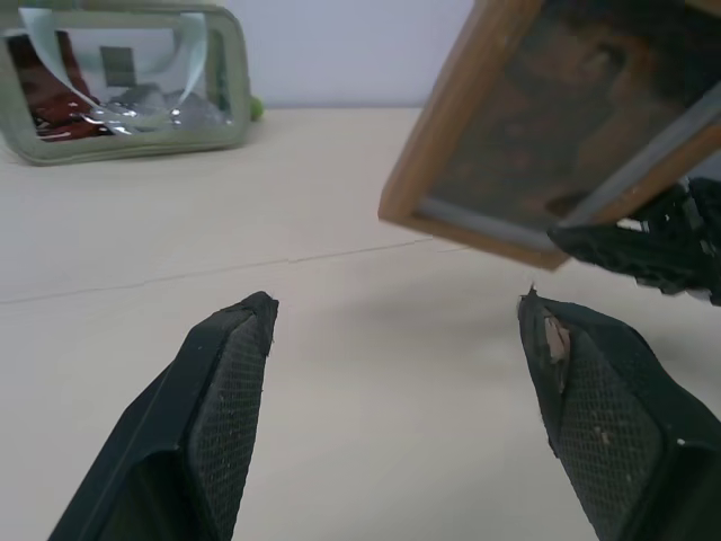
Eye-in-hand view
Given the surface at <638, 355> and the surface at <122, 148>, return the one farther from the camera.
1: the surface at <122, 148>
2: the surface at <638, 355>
1
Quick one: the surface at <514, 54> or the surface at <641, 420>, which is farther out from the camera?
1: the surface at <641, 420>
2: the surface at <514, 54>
2
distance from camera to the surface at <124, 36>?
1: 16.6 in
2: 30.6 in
1
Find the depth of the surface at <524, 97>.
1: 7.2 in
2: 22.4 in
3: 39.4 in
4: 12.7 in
1
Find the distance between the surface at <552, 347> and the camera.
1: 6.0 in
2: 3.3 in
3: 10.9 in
2
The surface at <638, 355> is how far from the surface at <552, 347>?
0.7 in
